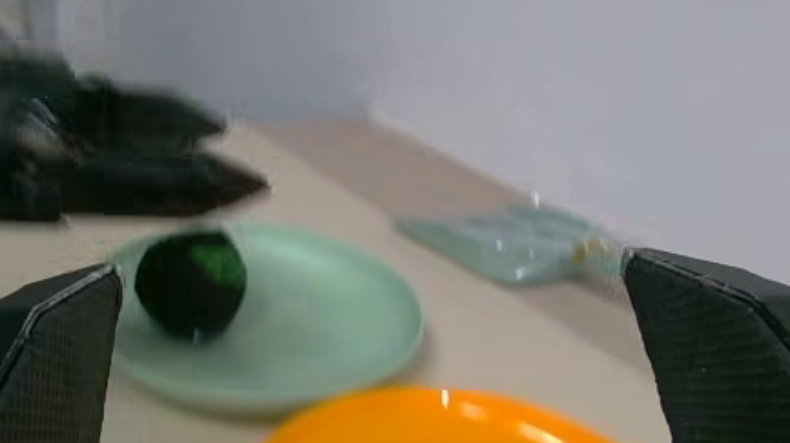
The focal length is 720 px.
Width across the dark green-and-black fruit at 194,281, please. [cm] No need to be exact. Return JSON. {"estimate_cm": 6}
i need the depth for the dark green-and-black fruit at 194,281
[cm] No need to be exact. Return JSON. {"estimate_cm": 38}
